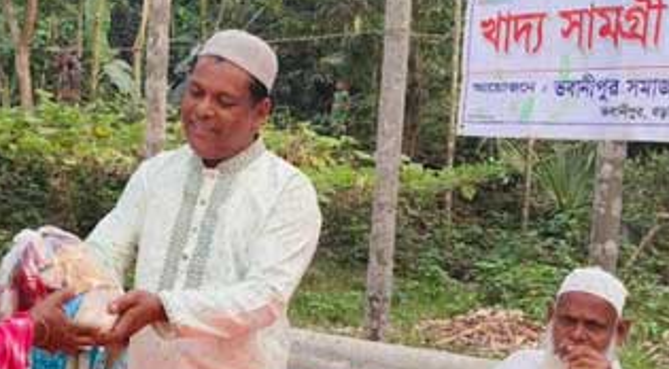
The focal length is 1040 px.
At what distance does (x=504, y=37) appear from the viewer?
3631 mm

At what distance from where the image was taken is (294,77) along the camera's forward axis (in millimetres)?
13170

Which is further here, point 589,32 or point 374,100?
point 374,100

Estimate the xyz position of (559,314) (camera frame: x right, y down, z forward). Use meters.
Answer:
(0.58, 0.34, 2.73)

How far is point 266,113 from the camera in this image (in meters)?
2.61

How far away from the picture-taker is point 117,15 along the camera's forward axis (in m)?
18.7

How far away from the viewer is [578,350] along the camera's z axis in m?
2.64

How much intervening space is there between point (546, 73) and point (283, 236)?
1.40 meters

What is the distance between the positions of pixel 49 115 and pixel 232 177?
1017cm

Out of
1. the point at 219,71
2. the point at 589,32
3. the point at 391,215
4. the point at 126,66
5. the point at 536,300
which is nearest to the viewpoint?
the point at 219,71

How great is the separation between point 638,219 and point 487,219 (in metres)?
1.93

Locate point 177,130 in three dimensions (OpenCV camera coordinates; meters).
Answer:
(-1.80, -0.62, 11.80)

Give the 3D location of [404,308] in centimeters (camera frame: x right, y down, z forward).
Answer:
(57, 102, 855)

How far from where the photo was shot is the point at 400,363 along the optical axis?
3.61 metres

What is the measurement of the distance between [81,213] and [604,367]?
9.47 meters

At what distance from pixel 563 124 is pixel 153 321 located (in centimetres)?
175

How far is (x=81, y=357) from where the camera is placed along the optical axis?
3.34 meters

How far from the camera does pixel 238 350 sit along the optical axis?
249 cm

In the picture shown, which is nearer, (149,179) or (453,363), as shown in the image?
(149,179)

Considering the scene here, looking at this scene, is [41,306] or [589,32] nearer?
[41,306]

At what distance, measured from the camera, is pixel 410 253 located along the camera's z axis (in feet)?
34.7

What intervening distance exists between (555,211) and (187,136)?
900 cm

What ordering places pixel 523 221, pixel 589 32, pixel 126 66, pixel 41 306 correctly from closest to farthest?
pixel 41 306
pixel 589 32
pixel 523 221
pixel 126 66
